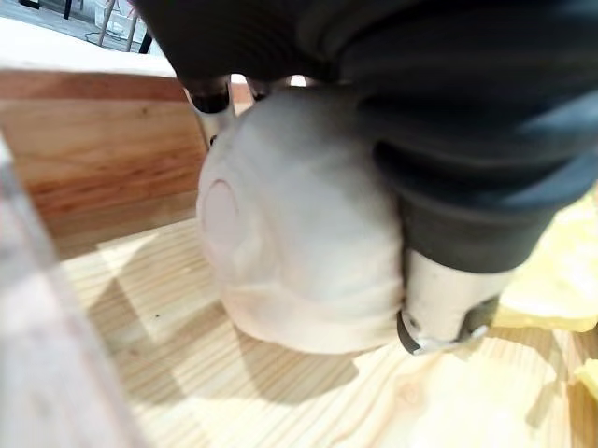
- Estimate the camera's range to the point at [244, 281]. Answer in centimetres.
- 8.9 centimetres.
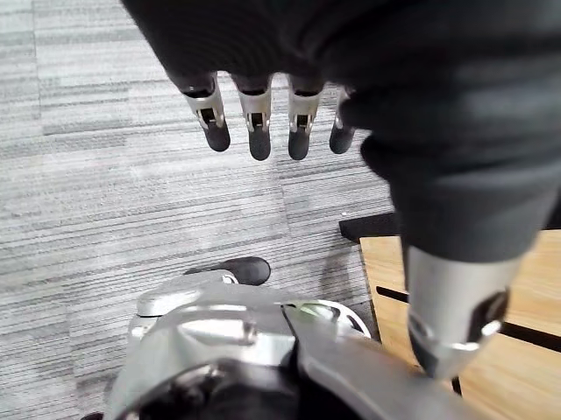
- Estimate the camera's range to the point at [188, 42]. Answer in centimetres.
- 7.6 centimetres.
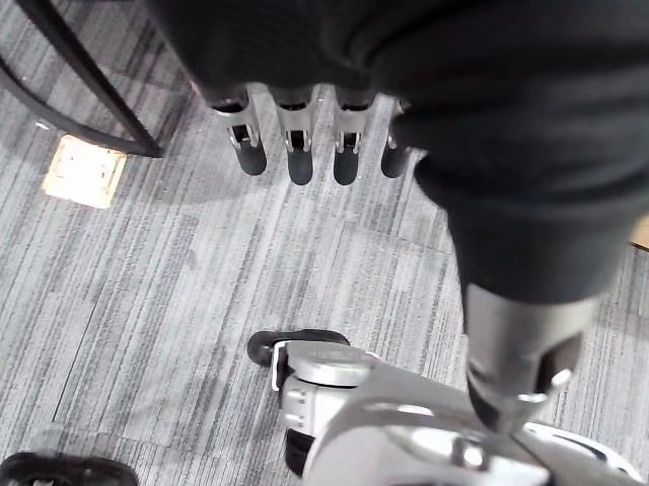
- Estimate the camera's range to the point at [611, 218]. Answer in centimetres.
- 5.2 centimetres.
